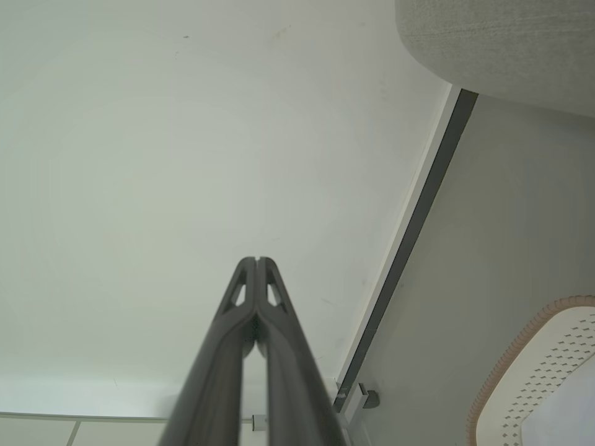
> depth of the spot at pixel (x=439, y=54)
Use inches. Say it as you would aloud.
Thirteen inches.
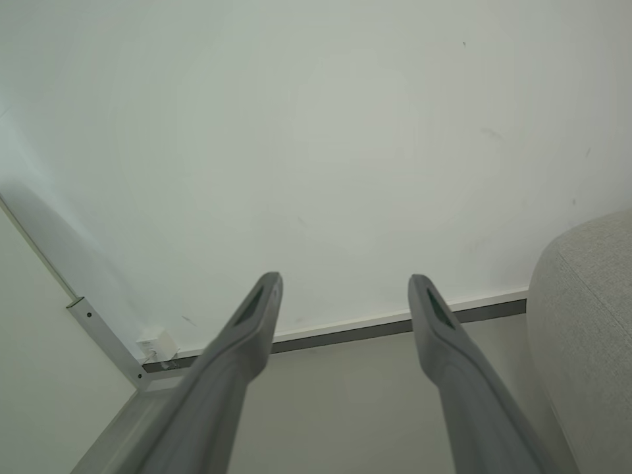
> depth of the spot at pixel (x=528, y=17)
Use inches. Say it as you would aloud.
Nineteen inches.
